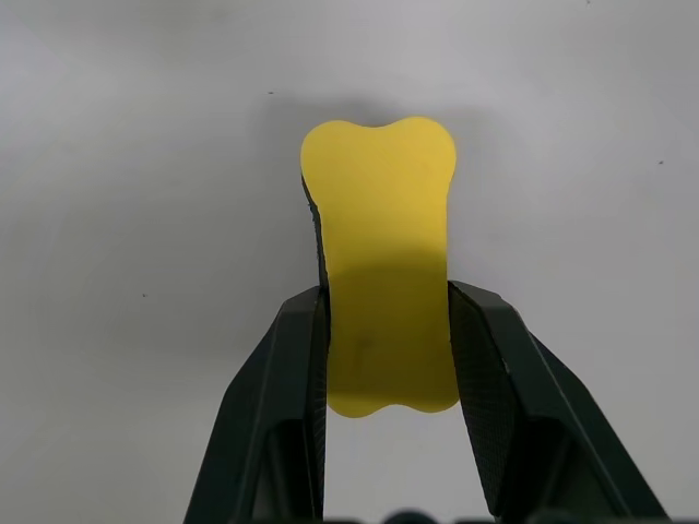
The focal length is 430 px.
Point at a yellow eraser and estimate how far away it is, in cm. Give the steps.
Pixel: (377, 180)
Endpoints: (376, 127), (391, 403)
Size in the image = sqrt((391 - 376)^2 + (403 - 127)^2) = 276 px
Actual size ≈ 6.0 cm
Distance = focal length * actual size / size in the image = 430 * 6.0 / 276 = 9.3 cm
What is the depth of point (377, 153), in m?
0.093
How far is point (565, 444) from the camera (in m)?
0.061
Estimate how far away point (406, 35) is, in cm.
12.2
